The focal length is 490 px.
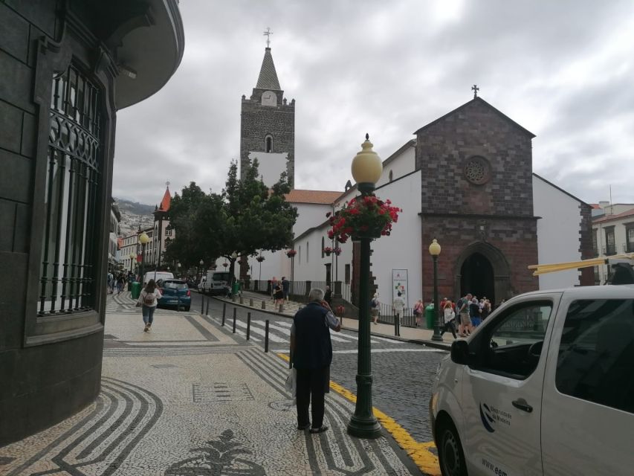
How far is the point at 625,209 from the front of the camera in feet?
173

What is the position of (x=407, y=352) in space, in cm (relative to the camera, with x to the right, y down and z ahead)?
(253, 319, 1384)

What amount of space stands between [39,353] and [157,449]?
5.08 ft

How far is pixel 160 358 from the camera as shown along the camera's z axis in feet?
33.8

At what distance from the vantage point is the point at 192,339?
13.5 m

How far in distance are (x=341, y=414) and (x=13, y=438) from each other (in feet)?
11.9

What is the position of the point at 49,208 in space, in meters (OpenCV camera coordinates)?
(-3.01, -0.33, 5.56)

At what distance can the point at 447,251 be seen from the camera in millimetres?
28719

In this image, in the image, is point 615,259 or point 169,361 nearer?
point 615,259

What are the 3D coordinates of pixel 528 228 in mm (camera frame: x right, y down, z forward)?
(12668, -558, 29703)

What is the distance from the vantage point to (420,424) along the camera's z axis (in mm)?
6125

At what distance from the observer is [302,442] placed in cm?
516

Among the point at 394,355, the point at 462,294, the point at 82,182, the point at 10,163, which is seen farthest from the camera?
the point at 462,294

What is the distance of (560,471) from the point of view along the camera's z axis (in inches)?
103

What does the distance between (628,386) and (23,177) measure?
5.18 metres

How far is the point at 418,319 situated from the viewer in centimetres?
2583

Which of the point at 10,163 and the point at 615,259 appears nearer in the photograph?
the point at 615,259

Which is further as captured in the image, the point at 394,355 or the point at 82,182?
the point at 394,355

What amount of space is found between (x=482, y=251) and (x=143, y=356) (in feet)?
76.4

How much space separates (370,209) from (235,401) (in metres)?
3.21

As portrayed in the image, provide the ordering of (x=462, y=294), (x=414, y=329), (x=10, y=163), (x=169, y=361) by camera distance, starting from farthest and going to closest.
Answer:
(x=462, y=294) → (x=414, y=329) → (x=169, y=361) → (x=10, y=163)

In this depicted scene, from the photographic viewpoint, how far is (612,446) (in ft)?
7.63

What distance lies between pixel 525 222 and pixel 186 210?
3742cm
